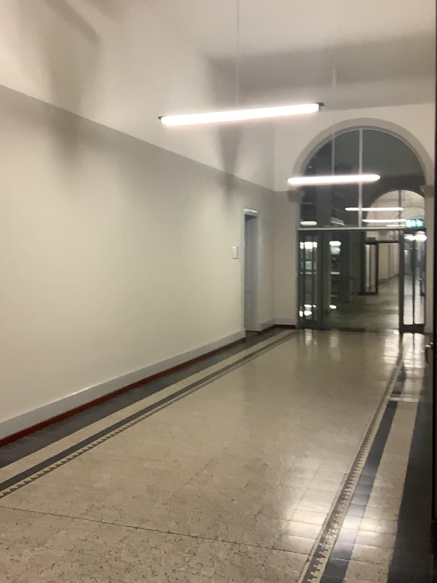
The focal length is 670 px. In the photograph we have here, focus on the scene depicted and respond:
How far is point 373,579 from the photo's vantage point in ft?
10.7

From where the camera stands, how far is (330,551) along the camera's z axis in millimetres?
3571

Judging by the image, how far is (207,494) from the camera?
436 cm

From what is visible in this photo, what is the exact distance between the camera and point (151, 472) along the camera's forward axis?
4.77 metres

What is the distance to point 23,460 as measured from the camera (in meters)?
4.99

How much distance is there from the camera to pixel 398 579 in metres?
3.25

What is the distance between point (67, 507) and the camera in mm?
4110

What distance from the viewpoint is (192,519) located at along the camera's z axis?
13.0 feet
